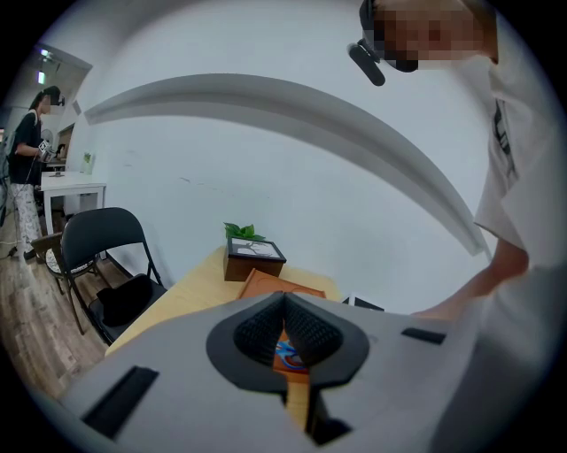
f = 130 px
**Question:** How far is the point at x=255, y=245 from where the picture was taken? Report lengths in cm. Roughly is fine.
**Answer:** 53 cm.

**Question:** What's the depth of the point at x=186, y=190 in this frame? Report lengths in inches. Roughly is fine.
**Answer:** 24 in.

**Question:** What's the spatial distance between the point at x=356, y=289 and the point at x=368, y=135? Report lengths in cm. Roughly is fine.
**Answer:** 85 cm.

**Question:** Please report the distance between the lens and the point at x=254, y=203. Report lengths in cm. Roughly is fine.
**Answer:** 62 cm.

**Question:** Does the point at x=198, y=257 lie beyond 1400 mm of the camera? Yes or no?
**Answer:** No.

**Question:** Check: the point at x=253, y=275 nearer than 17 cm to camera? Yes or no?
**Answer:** No.

